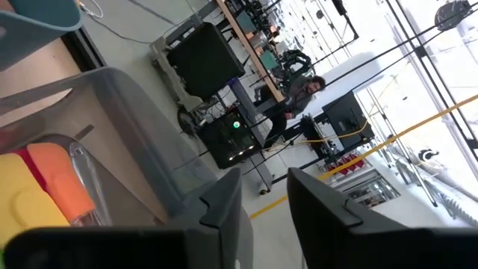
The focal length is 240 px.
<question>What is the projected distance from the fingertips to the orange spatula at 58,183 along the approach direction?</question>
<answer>Around 4.7 centimeters</answer>
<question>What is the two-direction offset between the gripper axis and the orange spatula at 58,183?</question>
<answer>13.6 centimeters left / 3.3 centimeters down</answer>
